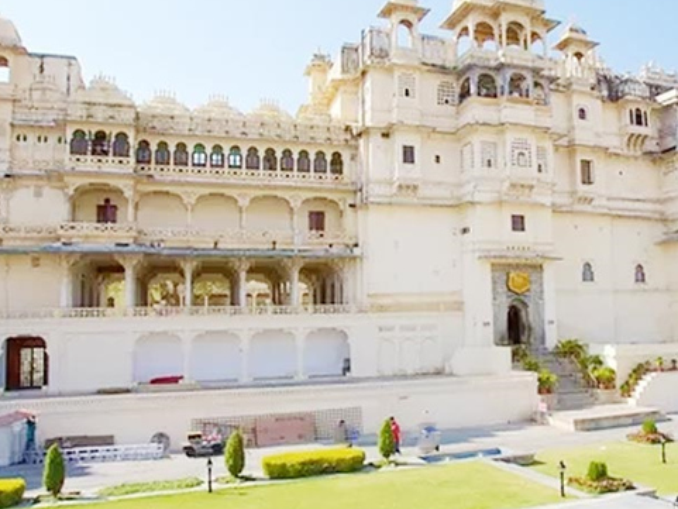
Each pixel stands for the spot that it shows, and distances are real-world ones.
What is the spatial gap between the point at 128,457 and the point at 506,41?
105ft

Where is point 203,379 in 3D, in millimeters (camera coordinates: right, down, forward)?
(-6775, 6280, 28819)

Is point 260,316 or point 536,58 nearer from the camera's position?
point 260,316

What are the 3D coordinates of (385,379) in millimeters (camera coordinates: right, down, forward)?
(2286, 6257, 29195)

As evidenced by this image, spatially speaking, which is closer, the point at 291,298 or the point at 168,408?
the point at 168,408

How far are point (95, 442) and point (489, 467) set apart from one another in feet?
47.0

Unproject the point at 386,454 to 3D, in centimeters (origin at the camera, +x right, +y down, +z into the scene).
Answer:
(152, 640, 1861)

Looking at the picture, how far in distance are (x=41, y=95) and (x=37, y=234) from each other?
7.56 metres

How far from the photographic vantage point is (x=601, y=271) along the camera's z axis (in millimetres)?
39213

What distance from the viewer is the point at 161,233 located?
31.4 metres

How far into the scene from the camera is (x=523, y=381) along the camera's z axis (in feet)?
92.4

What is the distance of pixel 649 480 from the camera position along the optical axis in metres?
16.4

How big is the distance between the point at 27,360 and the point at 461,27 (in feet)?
103

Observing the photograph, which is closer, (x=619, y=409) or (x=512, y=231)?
(x=619, y=409)

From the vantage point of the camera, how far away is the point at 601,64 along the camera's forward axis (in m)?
43.1

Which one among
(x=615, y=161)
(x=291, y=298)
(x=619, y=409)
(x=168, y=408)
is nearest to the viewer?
(x=168, y=408)

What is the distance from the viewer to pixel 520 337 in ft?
115

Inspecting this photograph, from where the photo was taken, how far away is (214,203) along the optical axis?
3393 cm

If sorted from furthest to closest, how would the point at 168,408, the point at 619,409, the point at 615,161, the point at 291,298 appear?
the point at 615,161
the point at 291,298
the point at 619,409
the point at 168,408

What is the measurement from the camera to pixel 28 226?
29.3m

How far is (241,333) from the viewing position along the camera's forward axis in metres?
28.3

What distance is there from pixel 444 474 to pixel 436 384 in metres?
9.98

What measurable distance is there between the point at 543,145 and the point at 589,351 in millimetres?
12242
